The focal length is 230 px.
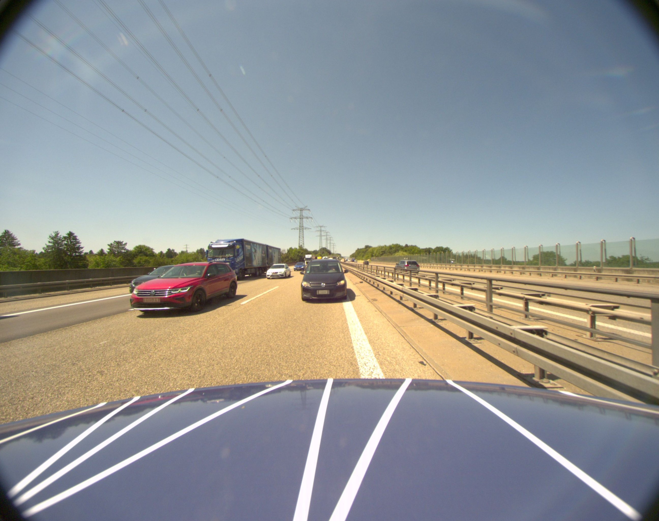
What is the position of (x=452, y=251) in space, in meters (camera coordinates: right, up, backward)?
(24.46, 2.32, -46.46)

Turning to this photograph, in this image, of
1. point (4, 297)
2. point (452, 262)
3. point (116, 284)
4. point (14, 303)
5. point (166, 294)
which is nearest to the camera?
point (166, 294)

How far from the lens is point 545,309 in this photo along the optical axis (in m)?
4.71

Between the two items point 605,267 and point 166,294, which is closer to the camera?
point 166,294

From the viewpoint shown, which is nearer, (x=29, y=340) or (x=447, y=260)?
(x=29, y=340)

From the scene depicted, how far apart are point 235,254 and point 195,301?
1427cm

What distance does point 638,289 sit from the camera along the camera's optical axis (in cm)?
1478

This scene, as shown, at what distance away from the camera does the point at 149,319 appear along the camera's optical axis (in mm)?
7178

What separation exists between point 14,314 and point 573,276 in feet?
126

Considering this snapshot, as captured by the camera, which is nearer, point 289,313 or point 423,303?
point 423,303

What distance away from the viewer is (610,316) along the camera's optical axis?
12.4 ft

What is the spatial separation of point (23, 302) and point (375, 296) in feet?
55.7

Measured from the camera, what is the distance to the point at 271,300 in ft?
32.9

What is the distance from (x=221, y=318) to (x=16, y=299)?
1320 cm

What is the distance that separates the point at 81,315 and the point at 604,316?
1381 centimetres

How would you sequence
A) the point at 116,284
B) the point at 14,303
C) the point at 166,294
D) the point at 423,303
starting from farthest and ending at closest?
1. the point at 116,284
2. the point at 14,303
3. the point at 166,294
4. the point at 423,303

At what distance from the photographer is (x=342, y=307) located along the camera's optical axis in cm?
806

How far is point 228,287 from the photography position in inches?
387

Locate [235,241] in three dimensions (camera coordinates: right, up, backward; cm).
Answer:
(-878, 200, -2129)

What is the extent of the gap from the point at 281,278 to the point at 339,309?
1629 centimetres

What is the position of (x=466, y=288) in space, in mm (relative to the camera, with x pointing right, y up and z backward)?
(4582, -843, -7792)

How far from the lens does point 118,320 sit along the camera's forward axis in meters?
7.13

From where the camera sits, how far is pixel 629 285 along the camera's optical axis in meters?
17.1
